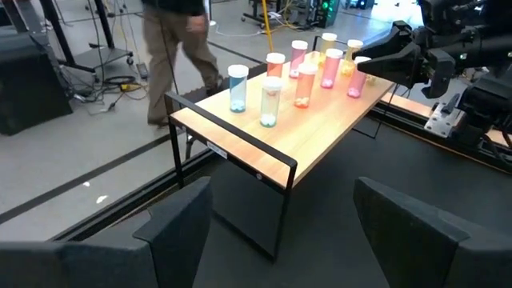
Query: How far are the pincers' tips from the round white cap at (299, 44)? Reply in plain English.
Result: Measured from the fingertips, the round white cap at (299, 44) is 39.8 cm away.
